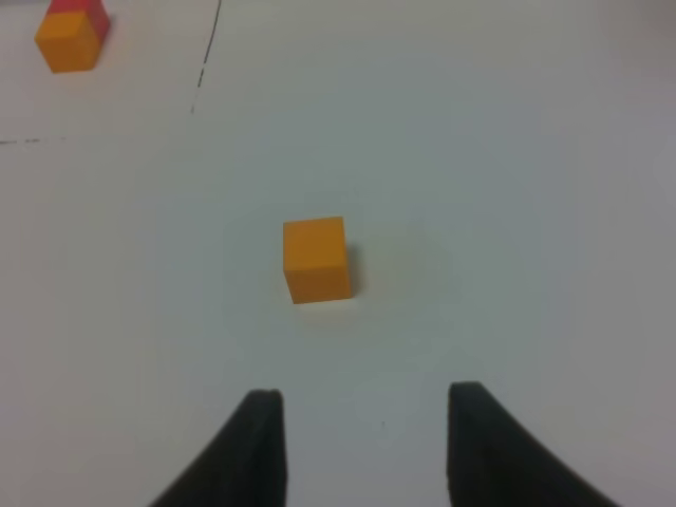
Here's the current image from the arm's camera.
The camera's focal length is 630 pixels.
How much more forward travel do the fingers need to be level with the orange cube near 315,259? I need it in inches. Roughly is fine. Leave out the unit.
10

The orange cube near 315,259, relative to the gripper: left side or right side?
left

